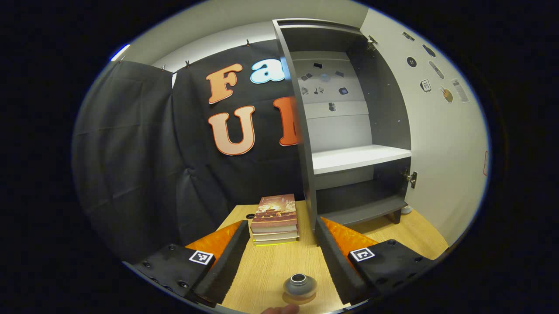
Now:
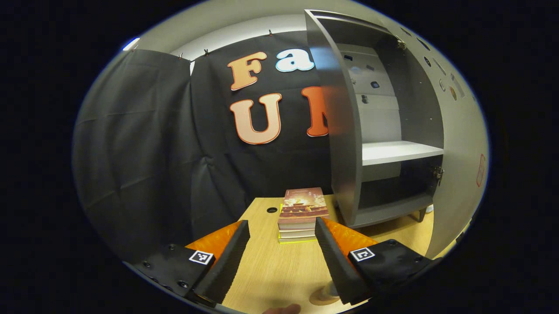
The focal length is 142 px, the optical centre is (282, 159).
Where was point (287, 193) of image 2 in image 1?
[262, 200]
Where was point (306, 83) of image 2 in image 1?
[278, 94]
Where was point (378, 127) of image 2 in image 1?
[346, 133]
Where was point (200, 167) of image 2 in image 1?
[184, 177]
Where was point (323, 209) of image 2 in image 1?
[292, 214]
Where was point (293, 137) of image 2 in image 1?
[267, 147]
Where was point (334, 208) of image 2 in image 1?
[307, 212]
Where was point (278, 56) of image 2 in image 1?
[253, 67]
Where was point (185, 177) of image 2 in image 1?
[170, 187]
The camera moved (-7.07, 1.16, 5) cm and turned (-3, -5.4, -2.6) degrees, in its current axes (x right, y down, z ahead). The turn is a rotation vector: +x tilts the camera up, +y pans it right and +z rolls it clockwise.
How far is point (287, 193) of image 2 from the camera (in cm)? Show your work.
Match in image 1: (262, 200)
Lens distortion: too large to triangulate
Depth ≈ 64.4 cm
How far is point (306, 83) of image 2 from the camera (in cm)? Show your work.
Match in image 1: (278, 94)
Lens distortion: too large to triangulate
Depth ≈ 69.4 cm
